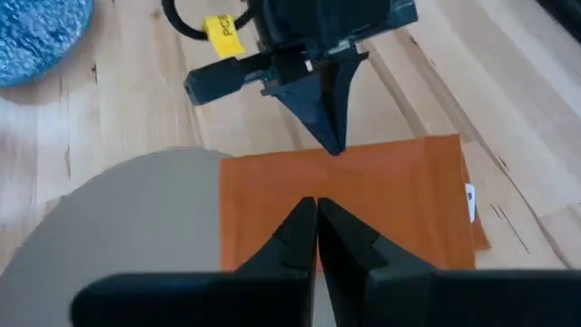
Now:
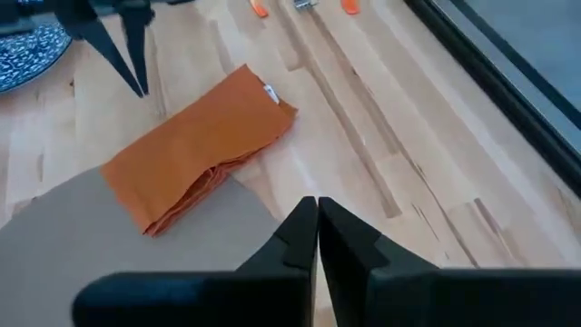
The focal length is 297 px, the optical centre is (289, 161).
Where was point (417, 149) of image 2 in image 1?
[496, 135]
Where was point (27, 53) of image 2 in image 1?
[47, 36]
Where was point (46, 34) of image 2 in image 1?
[64, 14]
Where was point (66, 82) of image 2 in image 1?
[88, 66]
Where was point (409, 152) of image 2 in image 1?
[487, 138]
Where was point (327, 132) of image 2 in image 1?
[381, 115]
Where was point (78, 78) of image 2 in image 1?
[101, 63]
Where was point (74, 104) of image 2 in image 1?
[97, 92]
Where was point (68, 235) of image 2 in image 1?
[99, 238]
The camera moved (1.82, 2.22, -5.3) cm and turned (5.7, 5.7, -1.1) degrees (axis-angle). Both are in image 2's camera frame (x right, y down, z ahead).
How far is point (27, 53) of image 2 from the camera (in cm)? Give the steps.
Match in image 1: (47, 36)
Lens distortion: small
With the camera's turn undone = (47, 36) rotated by (-5.7, -5.7, 1.1) degrees = (7, 55)
Shift in x = 7 - 27 = -20 px
Pixels from centre = 7 - 289 = -282 px
Depth = (focal length * move right - pixels from centre * move ahead) / shift = (297 * 1.82 - (-282) * (-5.3)) / (-20) = (540.54 - 1494.6) / (-20) = -954.06 / (-20) = 47.7 cm
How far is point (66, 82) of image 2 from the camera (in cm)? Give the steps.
Match in image 1: (88, 66)
Lens distortion: small
With the camera's turn undone = (88, 66) rotated by (-5.7, -5.7, 1.1) degrees = (50, 88)
Shift in x = 50 - 66 = -16 px
Pixels from centre = 50 - 289 = -239 px
Depth = (focal length * move right - pixels from centre * move ahead) / shift = (297 * 1.82 - (-239) * (-5.3)) / (-16) = (540.54 - 1266.7) / (-16) = -726.16 / (-16) = 45.4 cm
